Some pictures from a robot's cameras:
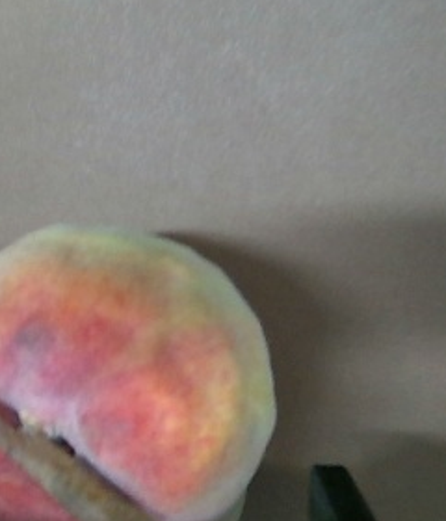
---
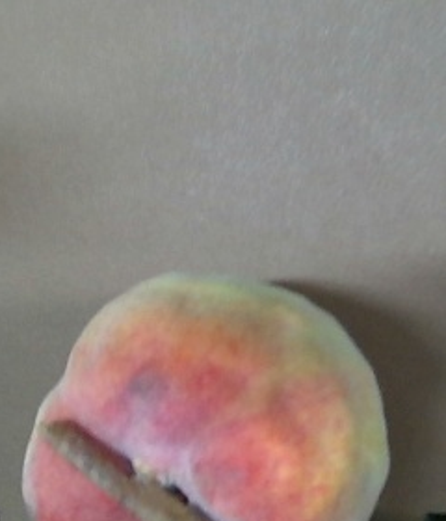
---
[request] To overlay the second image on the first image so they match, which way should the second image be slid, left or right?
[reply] left
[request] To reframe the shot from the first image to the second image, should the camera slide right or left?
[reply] left
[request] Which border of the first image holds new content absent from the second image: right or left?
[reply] right
